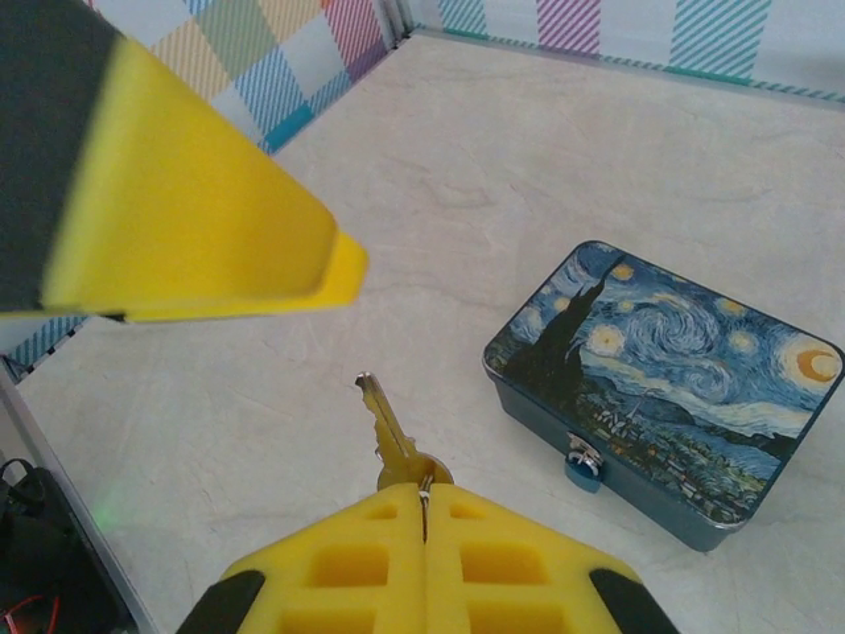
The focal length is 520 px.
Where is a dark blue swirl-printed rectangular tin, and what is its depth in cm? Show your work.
Pixel: (667, 363)
Edge pixels: (592, 486), (707, 288)
Apparent size = sqrt((707 - 592)^2 + (486 - 288)^2) = 229 px
Actual size: about 14.7 cm
Distance = focal length * actual size / apparent size = 520 * 14.7 / 229 = 33.4 cm
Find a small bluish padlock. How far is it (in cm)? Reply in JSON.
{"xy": [582, 465], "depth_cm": 33.4}
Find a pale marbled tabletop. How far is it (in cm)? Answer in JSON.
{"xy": [436, 198], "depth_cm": 55.9}
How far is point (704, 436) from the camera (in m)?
0.28
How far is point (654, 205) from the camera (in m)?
0.47
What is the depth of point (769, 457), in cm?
26.8
